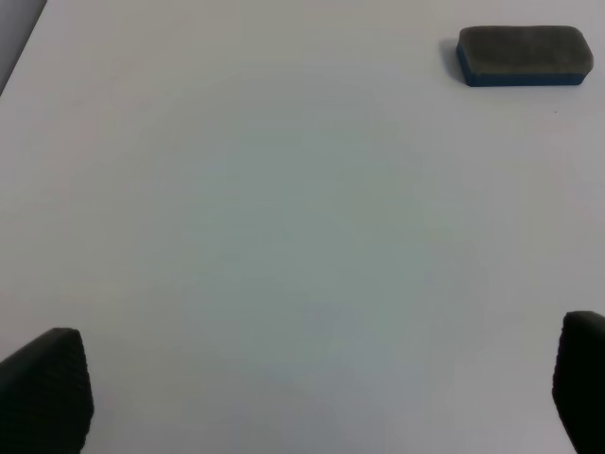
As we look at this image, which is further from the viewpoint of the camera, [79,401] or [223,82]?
[223,82]

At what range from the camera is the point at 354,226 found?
1.390 ft

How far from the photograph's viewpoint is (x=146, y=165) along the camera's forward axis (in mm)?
442

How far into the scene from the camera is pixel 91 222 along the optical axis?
1.348 ft

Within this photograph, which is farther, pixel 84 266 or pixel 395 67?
pixel 395 67

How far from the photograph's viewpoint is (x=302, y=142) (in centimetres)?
46.6

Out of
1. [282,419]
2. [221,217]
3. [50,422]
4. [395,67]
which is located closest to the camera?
[50,422]

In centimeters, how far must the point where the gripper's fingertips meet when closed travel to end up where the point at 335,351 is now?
25.4

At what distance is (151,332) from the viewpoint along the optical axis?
1.208ft

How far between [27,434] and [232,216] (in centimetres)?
32.8

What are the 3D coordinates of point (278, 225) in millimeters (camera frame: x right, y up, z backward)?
(-20, 2, -419)

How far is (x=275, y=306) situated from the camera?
38.3 cm

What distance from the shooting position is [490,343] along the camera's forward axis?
14.95 inches

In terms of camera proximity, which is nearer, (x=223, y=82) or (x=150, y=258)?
(x=150, y=258)

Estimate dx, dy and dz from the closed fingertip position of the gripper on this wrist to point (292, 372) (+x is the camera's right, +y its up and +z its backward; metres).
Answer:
(-0.012, -0.062, -0.240)

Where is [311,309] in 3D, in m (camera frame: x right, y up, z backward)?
(0.004, -0.054, -0.384)

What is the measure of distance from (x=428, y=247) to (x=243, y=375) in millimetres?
161

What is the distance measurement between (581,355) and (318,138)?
37.5cm

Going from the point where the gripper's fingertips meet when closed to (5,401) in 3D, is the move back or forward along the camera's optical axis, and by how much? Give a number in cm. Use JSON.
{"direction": "back", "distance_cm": 3.0}

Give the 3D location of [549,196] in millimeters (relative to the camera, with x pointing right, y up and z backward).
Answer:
(190, 25, -452)

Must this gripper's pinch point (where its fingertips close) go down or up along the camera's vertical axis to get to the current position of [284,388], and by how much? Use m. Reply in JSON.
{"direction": "down", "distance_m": 0.070}

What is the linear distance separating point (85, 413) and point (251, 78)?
41.9 centimetres

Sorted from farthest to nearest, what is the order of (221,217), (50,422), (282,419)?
(221,217) > (282,419) > (50,422)

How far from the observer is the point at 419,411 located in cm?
35.1

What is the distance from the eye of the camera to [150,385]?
0.35 metres

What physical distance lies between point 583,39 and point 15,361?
0.57m

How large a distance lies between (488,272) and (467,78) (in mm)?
196
